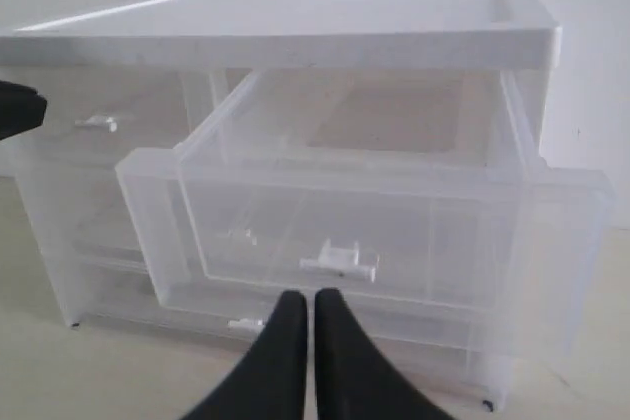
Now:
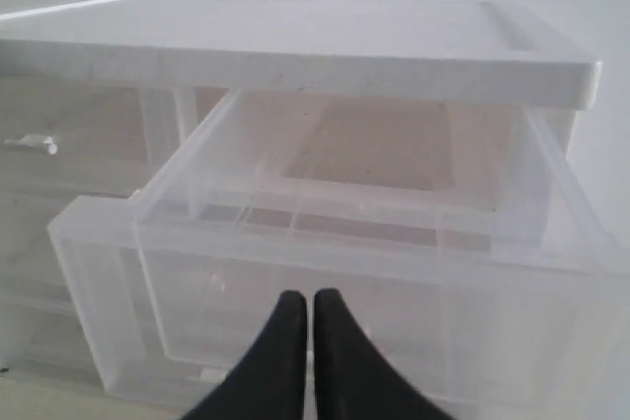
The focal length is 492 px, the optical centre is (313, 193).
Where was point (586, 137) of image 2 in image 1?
[601, 108]
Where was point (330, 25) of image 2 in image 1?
[343, 11]
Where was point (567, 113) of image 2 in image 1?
[541, 76]
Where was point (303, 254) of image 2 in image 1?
[322, 210]
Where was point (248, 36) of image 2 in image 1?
[270, 24]
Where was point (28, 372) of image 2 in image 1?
[96, 325]
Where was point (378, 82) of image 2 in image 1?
[375, 55]
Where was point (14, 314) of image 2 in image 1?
[83, 274]
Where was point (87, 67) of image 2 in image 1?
[138, 56]
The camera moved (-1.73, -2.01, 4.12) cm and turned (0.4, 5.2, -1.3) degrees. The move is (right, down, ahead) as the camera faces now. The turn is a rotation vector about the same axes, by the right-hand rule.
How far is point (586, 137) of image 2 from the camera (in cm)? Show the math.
In image 1: (601, 108)
Lens distortion: small
Without the rotation = (601, 108) rotated by (-0.4, -5.2, 1.3) degrees = (545, 121)
Disparity in x = 545 − 586 = -41 px
Pixels from centre = 545 − 313 = 232 px
Depth = (focal length × move right − pixels from centre × move ahead) ÷ disparity = (492 × (-1.73) − 232 × 4.12) ÷ (-41) = (-851.16 − 955.84) ÷ (-41) = -1807 ÷ (-41) = 44.1 cm
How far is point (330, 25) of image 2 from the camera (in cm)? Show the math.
In image 1: (343, 11)
Lens distortion: small
Without the rotation = (343, 11) rotated by (-0.4, -5.2, 1.3) degrees = (302, 15)
Disparity in x = 302 − 330 = -28 px
Pixels from centre = 302 − 313 = -11 px
Depth = (focal length × move right − pixels from centre × move ahead) ÷ disparity = (492 × (-1.73) − (-11) × 4.12) ÷ (-28) = (-851.16 − (-45.32)) ÷ (-28) = -805.84 ÷ (-28) = 28.8 cm
